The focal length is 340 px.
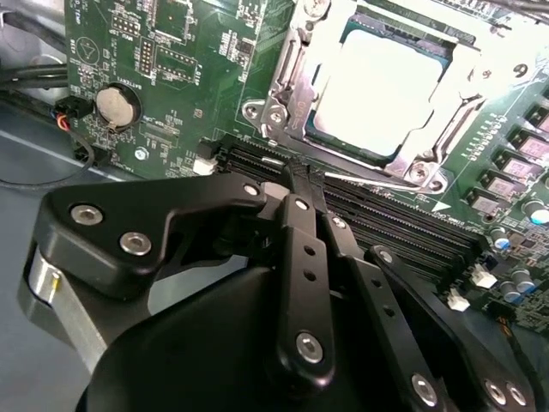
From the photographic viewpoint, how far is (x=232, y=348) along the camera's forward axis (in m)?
0.064

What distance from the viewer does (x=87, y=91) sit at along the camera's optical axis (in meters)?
0.174

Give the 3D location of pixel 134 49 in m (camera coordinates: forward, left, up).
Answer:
(0.157, 0.064, 0.072)

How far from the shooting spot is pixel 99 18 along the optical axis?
0.500ft

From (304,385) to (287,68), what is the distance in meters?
0.121

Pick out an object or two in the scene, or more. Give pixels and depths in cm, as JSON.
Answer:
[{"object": "silvery cpu cover", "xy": [292, 60], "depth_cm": 13.9}, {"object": "coin battery", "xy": [116, 105], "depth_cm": 16.7}, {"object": "thin metal locking lever", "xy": [377, 182], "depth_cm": 16.6}]

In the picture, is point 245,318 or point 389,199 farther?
point 389,199

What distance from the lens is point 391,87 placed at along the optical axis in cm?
13.5

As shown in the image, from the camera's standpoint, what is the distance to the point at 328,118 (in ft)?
0.482

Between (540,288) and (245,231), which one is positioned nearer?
(245,231)

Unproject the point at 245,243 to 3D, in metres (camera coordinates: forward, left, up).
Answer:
(0.111, 0.009, -0.013)

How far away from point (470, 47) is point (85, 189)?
136mm

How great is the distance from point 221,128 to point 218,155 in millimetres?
15

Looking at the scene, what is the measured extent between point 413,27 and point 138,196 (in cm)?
11.3

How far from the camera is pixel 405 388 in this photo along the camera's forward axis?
0.062 meters

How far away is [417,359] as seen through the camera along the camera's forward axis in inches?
2.82

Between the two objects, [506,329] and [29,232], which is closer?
[29,232]

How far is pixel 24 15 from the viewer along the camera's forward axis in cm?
17.6
